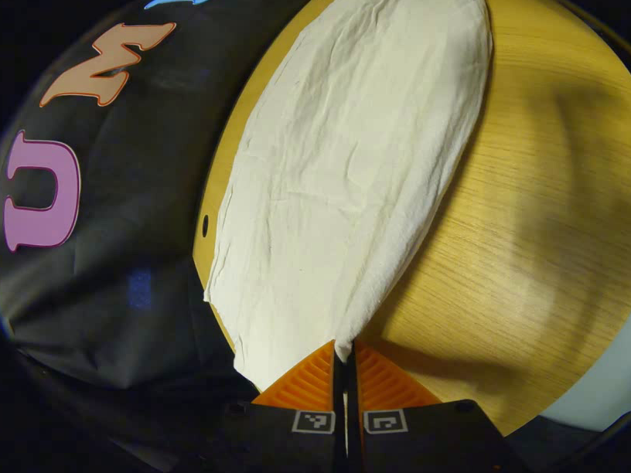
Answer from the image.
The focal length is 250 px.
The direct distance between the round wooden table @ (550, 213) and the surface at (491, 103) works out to 2.9 inches.
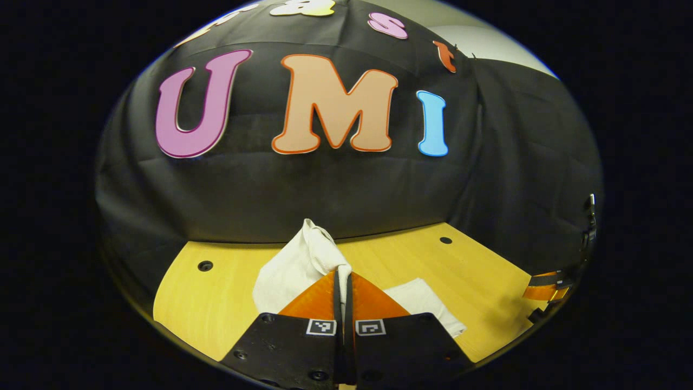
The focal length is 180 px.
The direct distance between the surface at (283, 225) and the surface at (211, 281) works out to 11.2 inches.
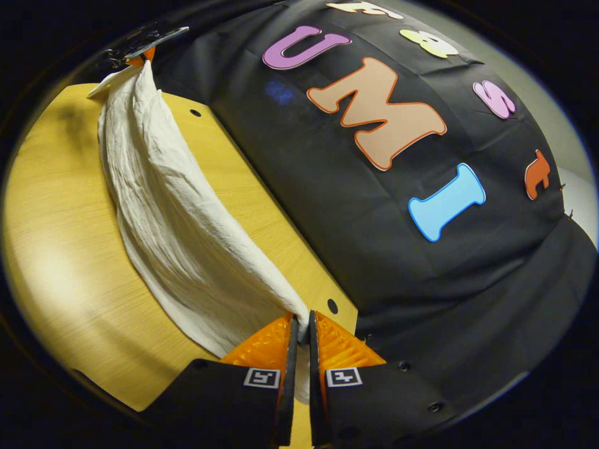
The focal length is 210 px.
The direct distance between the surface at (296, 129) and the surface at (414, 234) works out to 21.5 inches.
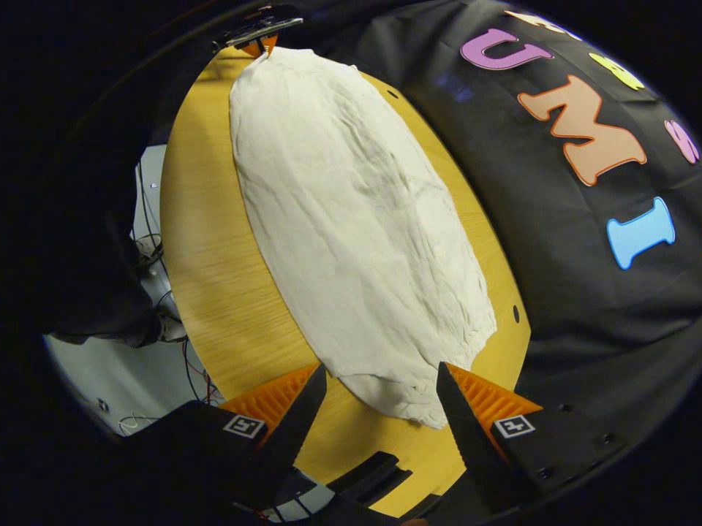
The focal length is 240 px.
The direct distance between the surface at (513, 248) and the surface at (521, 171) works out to 11.5 inches.
